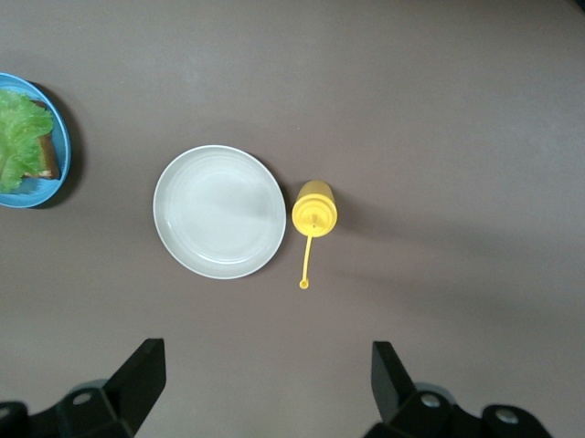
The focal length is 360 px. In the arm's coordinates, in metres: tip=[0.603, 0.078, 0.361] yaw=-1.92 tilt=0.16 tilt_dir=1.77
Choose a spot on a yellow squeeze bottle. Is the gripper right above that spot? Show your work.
Yellow squeeze bottle: at (313, 210)
Spot straight below the gripper: (309, 238)
Offset right in the picture ≈ 0.005 m
Offset up in the picture ≈ 0.031 m
Picture right, in the arm's axes = (cos(yaw), sin(yaw)) = (cos(-1.92), sin(-1.92)) = (-0.342, -0.940)
Picture up, in the arm's axes = (-sin(yaw), cos(yaw)) = (0.940, -0.342)
Move = offset right · picture right + offset up · picture up = 0.005 · (-0.342, -0.940) + 0.031 · (0.940, -0.342) = (0.027, -0.015) m
Target = tip + move = (0.603, 0.078) + (0.027, -0.015) = (0.630, 0.063) m
Length of the move = √(0.027² + (-0.015)²) = 0.031 m
Lined up (within 0.02 m)? 0.031 ≥ 0.02, so no
